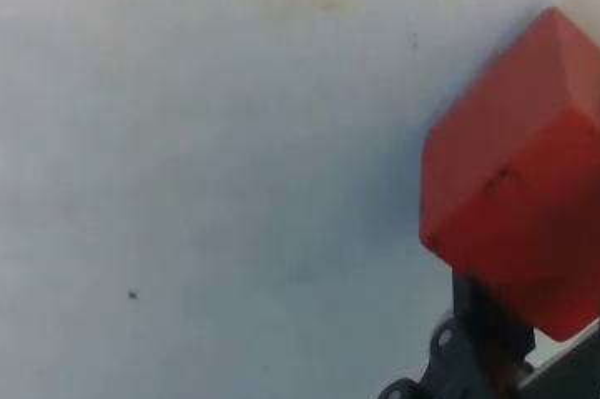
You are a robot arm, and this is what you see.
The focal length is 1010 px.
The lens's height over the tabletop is 24.0 cm.
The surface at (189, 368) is 0.0 cm above the tabletop.
